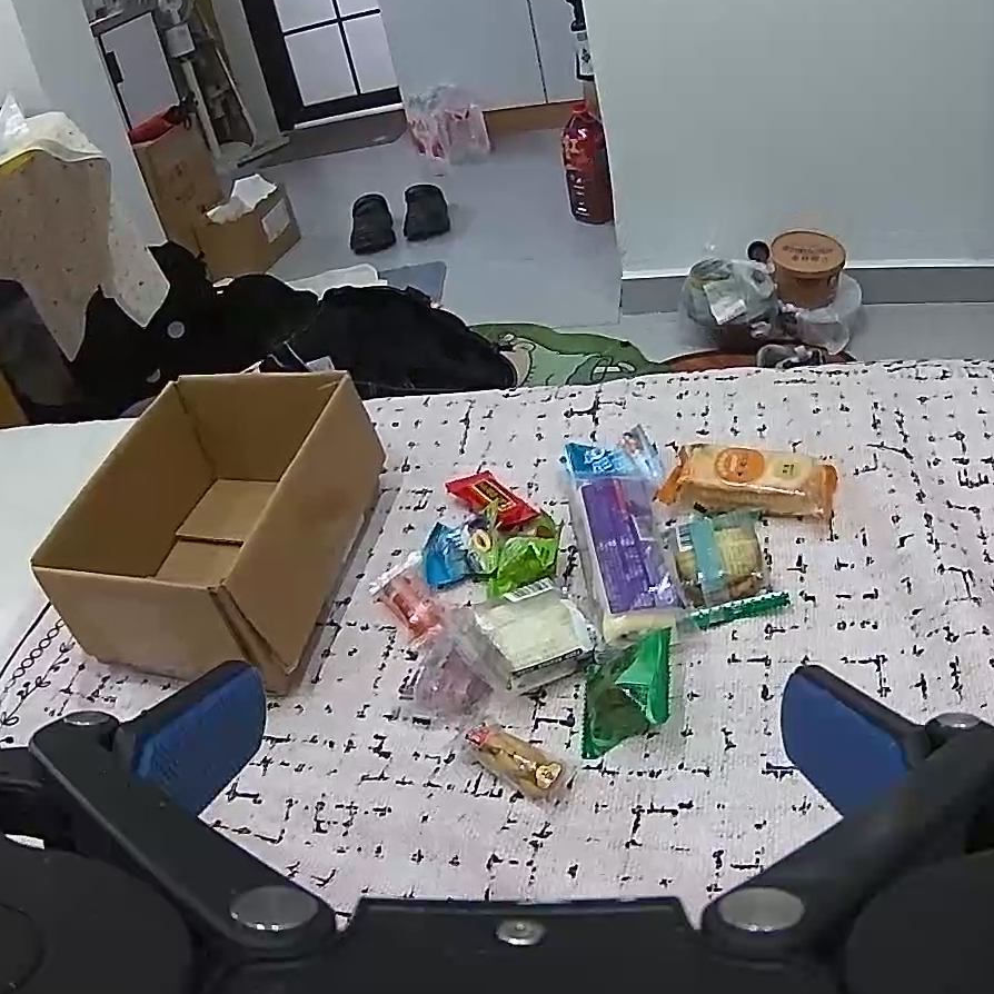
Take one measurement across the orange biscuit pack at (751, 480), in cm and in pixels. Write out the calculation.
Real size ≈ 10.4 cm
Endpoints: (670, 473), (835, 488)
Size in the image = √((835 - 670)² + (488 - 473)²) = 166 px
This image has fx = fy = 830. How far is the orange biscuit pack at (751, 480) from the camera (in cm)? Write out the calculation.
Depth = focal length · real size / size in the image = 830 · 10.4 / 166 = 52.0 cm
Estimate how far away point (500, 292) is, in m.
1.793
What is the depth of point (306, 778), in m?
0.414
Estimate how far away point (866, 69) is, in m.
1.244
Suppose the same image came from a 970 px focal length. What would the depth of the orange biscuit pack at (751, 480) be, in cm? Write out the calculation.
Depth = focal length · real size / size in the image = 970 · 10.4 / 166 = 60.8 cm
